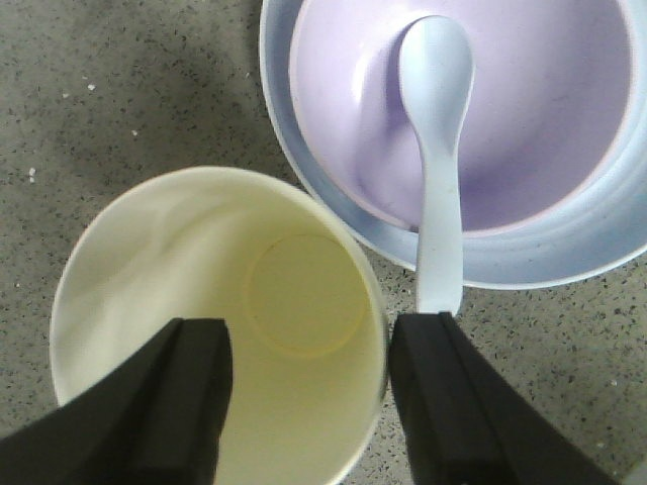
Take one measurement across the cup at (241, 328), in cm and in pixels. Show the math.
Actual span ≈ 8.5 cm
Edge pixels: (76, 243), (381, 400)
Apparent span = √((381 − 76)² + (400 − 243)²) = 343 px
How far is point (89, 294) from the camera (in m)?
0.137
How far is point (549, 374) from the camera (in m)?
0.250
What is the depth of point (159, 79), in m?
0.266
